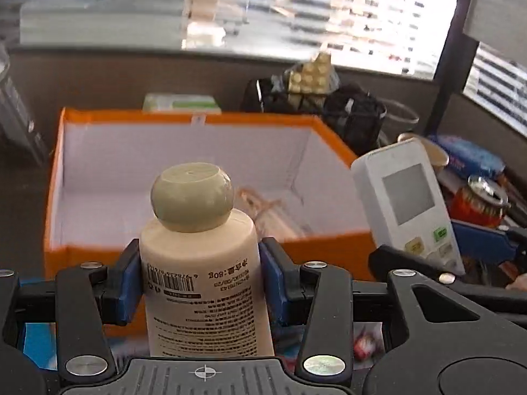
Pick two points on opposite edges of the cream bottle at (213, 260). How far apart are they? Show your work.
Actual size ~ 3.6 cm
Edges: (142, 268), (259, 256)
Size in the image = sqrt((259 - 142)**2 + (268 - 256)**2) = 118 px
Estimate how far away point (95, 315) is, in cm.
7.6
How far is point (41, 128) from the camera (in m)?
0.516
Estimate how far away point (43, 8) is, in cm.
45.0
